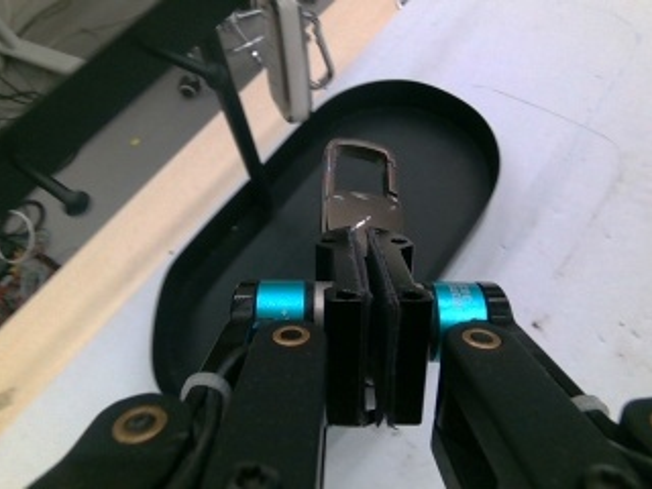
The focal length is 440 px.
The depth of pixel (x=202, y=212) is 377 millimetres.
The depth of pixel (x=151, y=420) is 58 millimetres.
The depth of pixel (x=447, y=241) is 319 millimetres.
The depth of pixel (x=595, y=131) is 347 millimetres.
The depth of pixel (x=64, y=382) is 308 millimetres.
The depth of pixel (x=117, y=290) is 355 millimetres.
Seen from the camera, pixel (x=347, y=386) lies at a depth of 81 millimetres.
